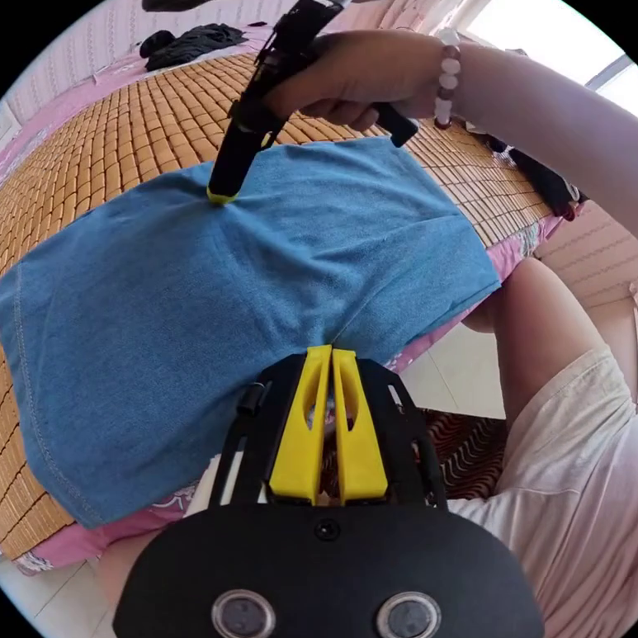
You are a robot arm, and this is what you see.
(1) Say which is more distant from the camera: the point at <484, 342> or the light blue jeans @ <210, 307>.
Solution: The point at <484, 342>
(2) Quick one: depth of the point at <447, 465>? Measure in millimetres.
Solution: 272 mm
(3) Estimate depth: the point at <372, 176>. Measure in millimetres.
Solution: 260 mm
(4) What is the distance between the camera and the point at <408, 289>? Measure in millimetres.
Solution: 215 mm
